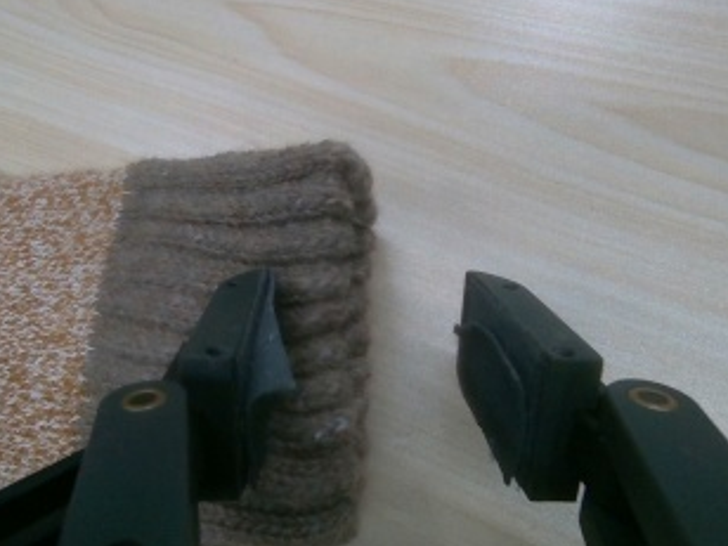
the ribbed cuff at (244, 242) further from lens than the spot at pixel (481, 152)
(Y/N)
N
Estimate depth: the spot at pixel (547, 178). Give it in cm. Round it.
15 cm from the camera.
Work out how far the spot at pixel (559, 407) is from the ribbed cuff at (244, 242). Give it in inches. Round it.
Around 3 in, point to point.
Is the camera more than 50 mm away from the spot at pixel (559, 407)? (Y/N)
Y
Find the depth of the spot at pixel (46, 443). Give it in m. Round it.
Maybe 0.11 m.
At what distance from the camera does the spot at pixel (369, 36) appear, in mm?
Maybe 172 mm.
